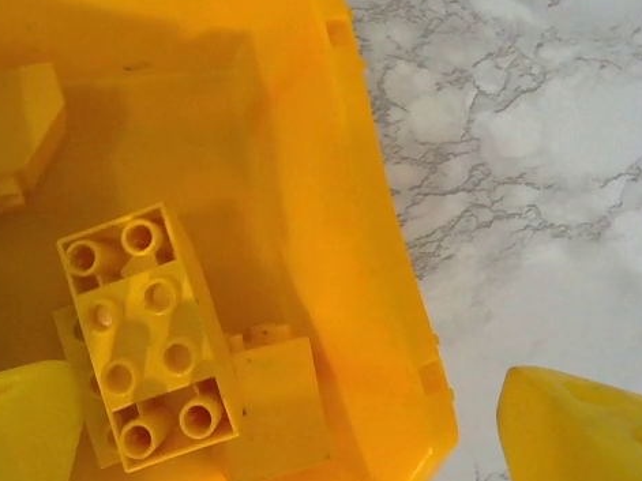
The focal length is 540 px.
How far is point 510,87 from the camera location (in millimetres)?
255

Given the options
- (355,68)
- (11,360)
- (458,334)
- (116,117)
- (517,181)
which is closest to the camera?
(355,68)

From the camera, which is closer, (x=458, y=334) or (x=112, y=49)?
(x=112, y=49)

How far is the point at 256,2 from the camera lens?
15.2 centimetres

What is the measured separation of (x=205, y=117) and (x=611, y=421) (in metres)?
0.161

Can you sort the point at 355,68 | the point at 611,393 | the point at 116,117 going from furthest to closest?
the point at 116,117 > the point at 355,68 > the point at 611,393

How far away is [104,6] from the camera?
0.136m

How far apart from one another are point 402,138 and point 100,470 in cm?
16.8

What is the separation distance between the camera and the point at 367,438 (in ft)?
0.511

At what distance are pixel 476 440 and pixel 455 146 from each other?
12.4 cm

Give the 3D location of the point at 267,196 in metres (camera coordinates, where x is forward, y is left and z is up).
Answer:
(0.183, 0.018, 0.015)

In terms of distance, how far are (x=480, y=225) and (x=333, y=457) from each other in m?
0.123

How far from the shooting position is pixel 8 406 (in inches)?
2.84

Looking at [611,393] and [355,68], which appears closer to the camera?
[611,393]

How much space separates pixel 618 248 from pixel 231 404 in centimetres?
21.0

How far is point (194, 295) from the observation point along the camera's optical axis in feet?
0.466

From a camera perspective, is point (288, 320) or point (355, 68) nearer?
point (355, 68)

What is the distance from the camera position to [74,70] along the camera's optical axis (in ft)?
0.554

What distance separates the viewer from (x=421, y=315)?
133 millimetres

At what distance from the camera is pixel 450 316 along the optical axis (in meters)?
0.227

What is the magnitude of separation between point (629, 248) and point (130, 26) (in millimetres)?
247

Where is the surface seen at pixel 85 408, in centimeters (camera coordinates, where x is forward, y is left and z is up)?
(14.9, 6.7, -4.8)

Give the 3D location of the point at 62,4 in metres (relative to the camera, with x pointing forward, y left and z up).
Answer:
(0.131, 0.067, 0.061)
